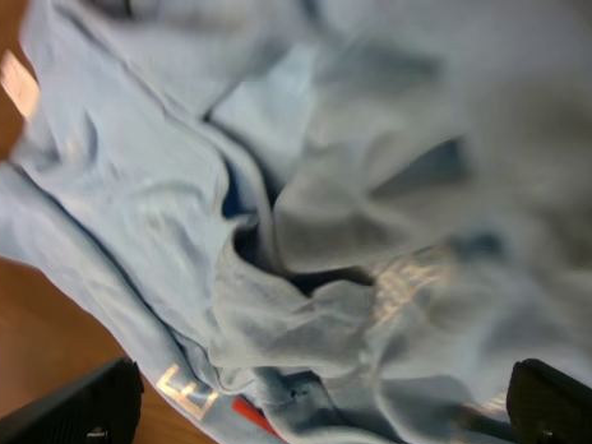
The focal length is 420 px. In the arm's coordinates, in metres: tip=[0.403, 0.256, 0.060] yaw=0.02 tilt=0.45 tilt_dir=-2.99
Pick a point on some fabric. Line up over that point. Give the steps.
Fabric: pixel (369, 198)
Spot straight below the gripper: (405, 249)
Gap right in the picture: about -0.015 m
Gap up in the picture: about 0.016 m
Picture right, in the arm's axes = (cos(yaw), sin(yaw)) = (cos(0.02), sin(0.02)) = (1.000, 0.020)
Picture up, in the arm's axes = (-sin(yaw), cos(yaw)) = (-0.020, 1.000)
Move = gap right * picture right + gap up * picture up = -0.015 * (1.000, 0.020) + 0.016 * (-0.020, 1.000) = (-0.015, 0.016) m
Target = tip + move = (0.403, 0.256) + (-0.015, 0.016) = (0.388, 0.272) m
Distance to move = sqrt((-0.015)^2 + 0.016^2) = 0.022 m
Lined up before moving (within 0.02 m)? 0.022 >= 0.02, so no
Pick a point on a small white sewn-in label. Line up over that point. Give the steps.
Small white sewn-in label: pixel (19, 84)
Spot straight below the gripper: (405, 249)
Gap right in the picture: about -0.208 m
Gap up in the picture: about 0.041 m
Picture right, in the arm's axes = (cos(yaw), sin(yaw)) = (cos(0.02), sin(0.02)) = (1.000, 0.020)
Picture up, in the arm's axes = (-sin(yaw), cos(yaw)) = (-0.020, 1.000)
Move = gap right * picture right + gap up * picture up = -0.208 * (1.000, 0.020) + 0.041 * (-0.020, 1.000) = (-0.209, 0.037) m
Target = tip + move = (0.403, 0.256) + (-0.209, 0.037) = (0.194, 0.293) m
Distance to move = sqrt((-0.209)^2 + 0.037^2) = 0.212 m
Lined up before moving (within 0.02 m)? 0.212 >= 0.02, so no
